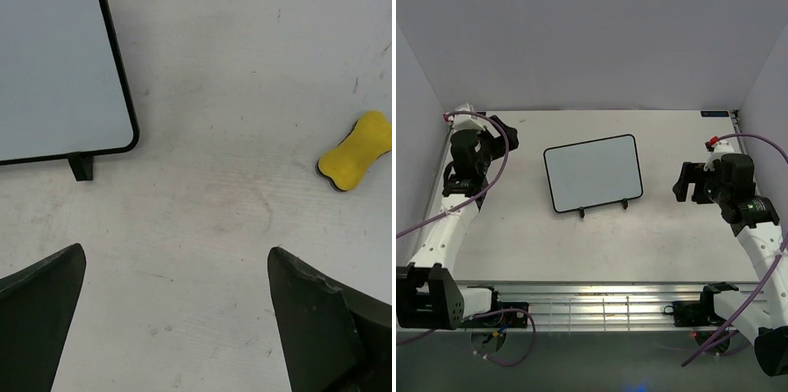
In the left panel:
The horizontal offset in the image from the tool tip to the yellow eraser at <359, 151> is 15.6 centimetres right.
Depth-wise, along the approach, the yellow eraser at <359, 151> lies in front of the fingers by 15.5 centimetres.
In the photo, the whiteboard at <5, 79> is found to the left of the gripper.
